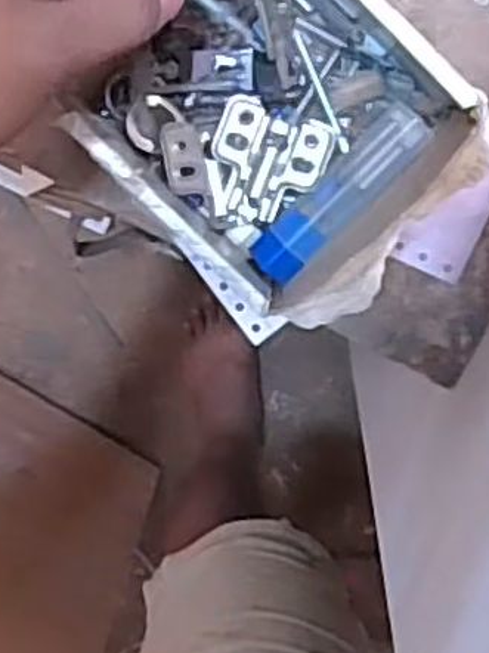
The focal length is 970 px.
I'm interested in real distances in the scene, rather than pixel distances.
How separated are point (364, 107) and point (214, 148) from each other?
7.1 centimetres

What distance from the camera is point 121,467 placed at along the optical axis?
4.010ft

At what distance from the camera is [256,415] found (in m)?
1.341

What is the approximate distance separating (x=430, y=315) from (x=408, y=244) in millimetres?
36

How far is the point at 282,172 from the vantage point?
0.436 metres

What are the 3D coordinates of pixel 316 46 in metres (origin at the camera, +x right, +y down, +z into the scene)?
(0.034, -0.129, 0.437)

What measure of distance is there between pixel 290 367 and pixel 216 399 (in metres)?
0.113

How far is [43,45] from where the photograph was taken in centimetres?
29.1

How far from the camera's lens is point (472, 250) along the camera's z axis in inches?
18.36

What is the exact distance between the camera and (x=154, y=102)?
1.432 feet

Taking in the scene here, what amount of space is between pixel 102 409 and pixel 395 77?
1.008 meters

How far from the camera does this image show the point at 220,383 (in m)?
1.329

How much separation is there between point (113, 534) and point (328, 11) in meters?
0.726

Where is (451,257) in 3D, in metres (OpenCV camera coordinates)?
(0.099, -0.034, 0.467)

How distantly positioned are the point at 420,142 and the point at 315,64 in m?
0.061

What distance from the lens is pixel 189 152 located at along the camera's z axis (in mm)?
432

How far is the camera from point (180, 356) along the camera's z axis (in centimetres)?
134.4

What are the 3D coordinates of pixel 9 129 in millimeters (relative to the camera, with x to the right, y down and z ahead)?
(-73, -61, 293)
